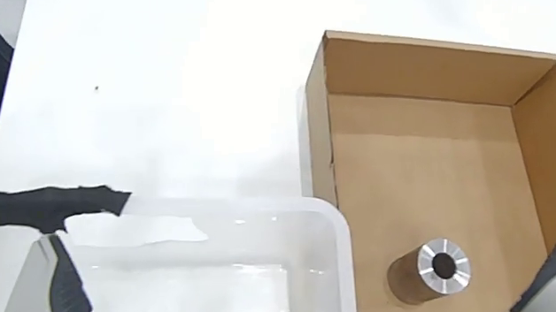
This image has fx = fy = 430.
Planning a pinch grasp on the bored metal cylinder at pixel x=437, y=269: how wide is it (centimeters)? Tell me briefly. The width of the bored metal cylinder at pixel x=437, y=269 is 3.4cm.
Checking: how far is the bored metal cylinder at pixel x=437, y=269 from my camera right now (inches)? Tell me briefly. Along the camera's viewing axis, the bored metal cylinder at pixel x=437, y=269 is 11.3in out.
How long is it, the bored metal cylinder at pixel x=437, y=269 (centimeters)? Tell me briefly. The real-world length of the bored metal cylinder at pixel x=437, y=269 comes to approximately 5.9cm.
